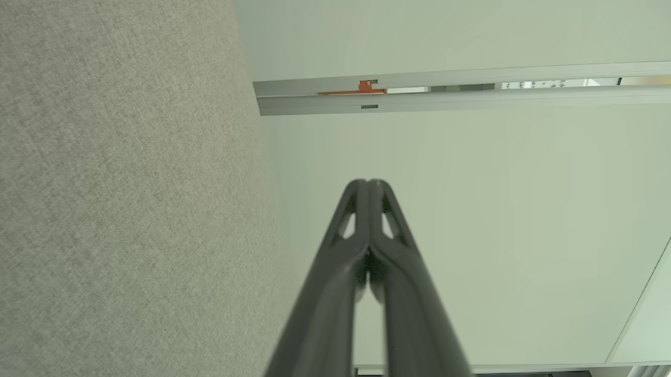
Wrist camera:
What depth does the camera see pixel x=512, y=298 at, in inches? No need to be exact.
Roughly 41 inches from the viewpoint.
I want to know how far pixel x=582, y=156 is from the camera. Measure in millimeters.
About 763 millimeters from the camera.
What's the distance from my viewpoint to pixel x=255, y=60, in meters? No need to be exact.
0.72 meters or so.
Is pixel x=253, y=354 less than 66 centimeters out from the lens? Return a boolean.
True
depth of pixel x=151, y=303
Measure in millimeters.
Looks like 231 millimeters.
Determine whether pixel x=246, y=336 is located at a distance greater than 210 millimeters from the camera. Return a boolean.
True
